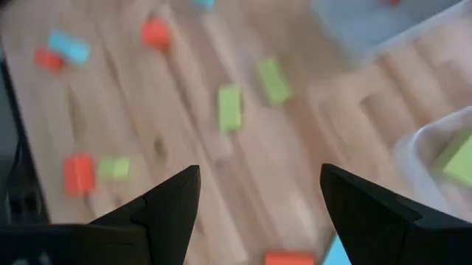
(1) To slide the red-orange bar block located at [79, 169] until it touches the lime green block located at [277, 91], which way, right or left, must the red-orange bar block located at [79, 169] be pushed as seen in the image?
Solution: right
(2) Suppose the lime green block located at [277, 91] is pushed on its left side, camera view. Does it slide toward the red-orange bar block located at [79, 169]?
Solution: no
